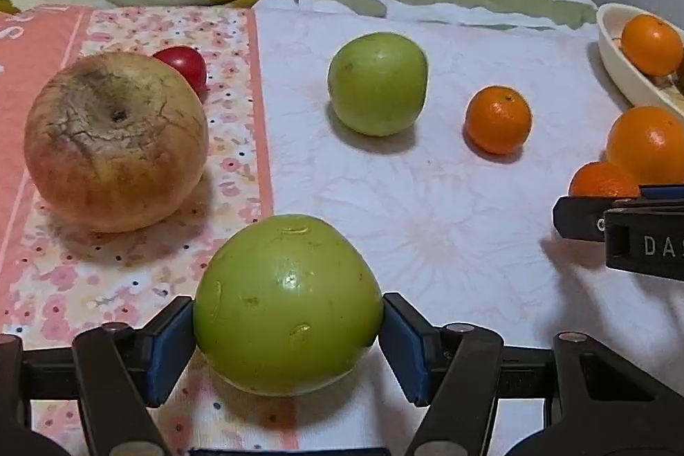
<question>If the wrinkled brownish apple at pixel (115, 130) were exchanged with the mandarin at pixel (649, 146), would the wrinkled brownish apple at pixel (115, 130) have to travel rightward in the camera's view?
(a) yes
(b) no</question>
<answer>(a)</answer>
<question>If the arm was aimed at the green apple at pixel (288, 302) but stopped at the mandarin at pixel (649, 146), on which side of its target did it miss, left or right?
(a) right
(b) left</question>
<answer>(a)</answer>
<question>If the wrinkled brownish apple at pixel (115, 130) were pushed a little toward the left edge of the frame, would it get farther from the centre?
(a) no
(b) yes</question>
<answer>(b)</answer>
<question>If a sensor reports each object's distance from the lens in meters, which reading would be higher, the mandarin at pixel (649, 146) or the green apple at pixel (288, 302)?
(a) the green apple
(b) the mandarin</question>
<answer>(b)</answer>
